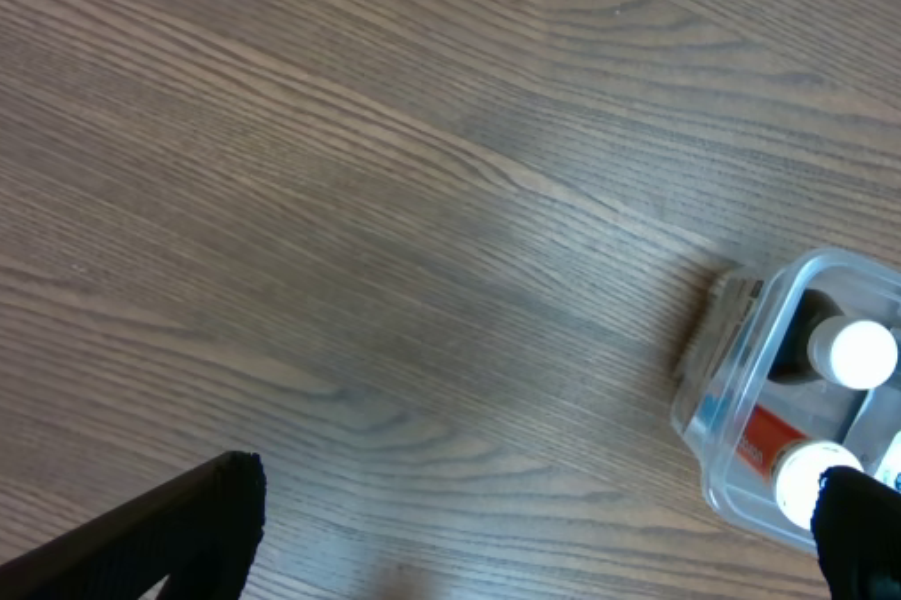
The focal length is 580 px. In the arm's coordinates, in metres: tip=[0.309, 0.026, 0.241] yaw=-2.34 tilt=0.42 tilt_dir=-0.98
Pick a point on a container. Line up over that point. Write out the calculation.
Container: pixel (848, 416)
Where the gripper would land: (497, 317)
Offset right in the image: about 0.223 m
Offset up in the image: about -0.062 m
Image right, in the arm's axes = (cos(yaw), sin(yaw)) = (cos(-2.34), sin(-2.34)) = (-0.696, -0.718)
Image up, in the arm's axes = (-sin(yaw), cos(yaw)) = (0.718, -0.696)
Move = offset right * image right + offset up * image up = 0.223 * (-0.696, -0.718) + (-0.062) * (0.718, -0.696) = (-0.200, -0.117) m
New position = tip + move = (0.309, 0.026) + (-0.200, -0.117) = (0.109, -0.091) m
Distance to move = sqrt((-0.200)^2 + (-0.117)^2) = 0.232 m
Already lined up (within 0.02 m)? 0.232 >= 0.02, so no
